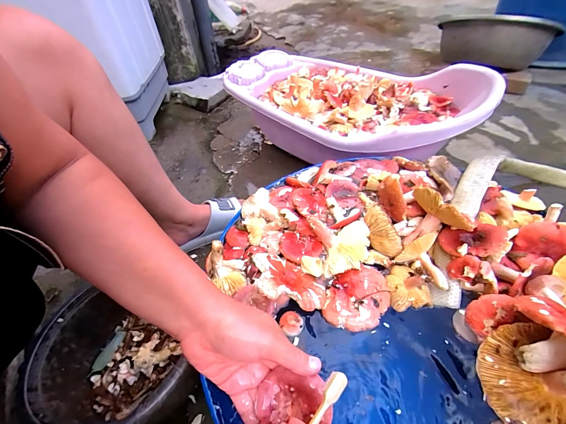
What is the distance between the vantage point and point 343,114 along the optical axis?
0.757 metres

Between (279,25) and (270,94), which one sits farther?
(279,25)

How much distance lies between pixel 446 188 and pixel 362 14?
210.4cm

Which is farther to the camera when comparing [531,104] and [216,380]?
[531,104]

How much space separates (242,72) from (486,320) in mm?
934

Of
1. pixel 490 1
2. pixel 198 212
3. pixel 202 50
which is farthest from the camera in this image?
pixel 490 1

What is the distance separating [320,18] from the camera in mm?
2080

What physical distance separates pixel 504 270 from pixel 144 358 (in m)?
0.584

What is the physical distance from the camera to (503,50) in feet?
3.520

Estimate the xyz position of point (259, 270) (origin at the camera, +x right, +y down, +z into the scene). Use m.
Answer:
(-0.034, 0.085, 0.389)

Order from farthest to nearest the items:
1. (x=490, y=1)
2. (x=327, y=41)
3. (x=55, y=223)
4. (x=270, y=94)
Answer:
(x=490, y=1)
(x=327, y=41)
(x=270, y=94)
(x=55, y=223)

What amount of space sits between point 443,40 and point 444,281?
1401 mm

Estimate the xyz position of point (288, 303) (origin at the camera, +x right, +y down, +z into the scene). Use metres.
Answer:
(0.008, 0.124, 0.367)

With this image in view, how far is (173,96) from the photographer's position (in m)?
1.330

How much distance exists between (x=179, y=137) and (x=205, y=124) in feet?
0.412

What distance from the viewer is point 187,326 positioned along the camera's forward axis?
0.837 feet

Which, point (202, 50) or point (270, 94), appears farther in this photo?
point (202, 50)

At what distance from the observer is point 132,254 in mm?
261

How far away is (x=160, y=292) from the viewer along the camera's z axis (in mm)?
258

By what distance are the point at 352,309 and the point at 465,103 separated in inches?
27.33

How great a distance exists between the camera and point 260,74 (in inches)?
36.65

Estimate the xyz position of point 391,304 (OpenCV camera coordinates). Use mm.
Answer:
(148, 126, 366)

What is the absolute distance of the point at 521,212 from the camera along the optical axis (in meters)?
0.435
